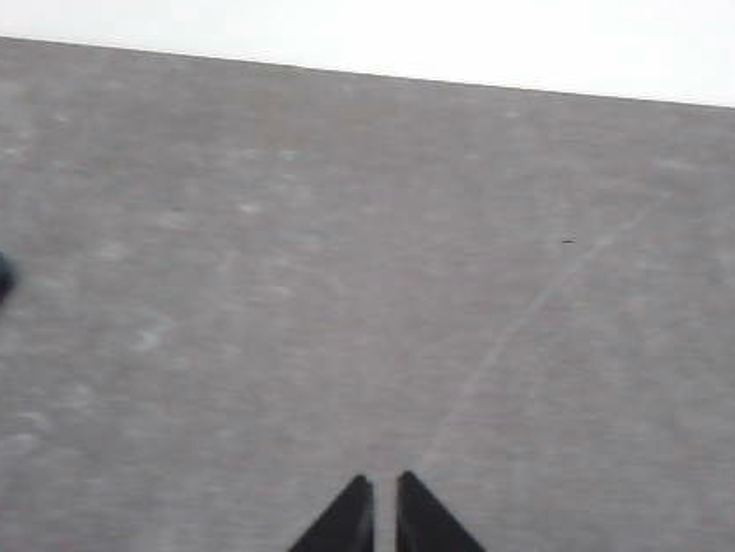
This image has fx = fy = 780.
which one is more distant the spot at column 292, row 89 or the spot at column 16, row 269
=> spot at column 292, row 89
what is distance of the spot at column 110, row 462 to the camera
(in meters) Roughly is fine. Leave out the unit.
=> 0.29
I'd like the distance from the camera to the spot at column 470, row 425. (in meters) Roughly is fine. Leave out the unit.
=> 0.32
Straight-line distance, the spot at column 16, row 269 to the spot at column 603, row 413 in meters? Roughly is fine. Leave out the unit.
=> 0.28
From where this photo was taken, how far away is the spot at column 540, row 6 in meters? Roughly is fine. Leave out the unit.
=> 0.69
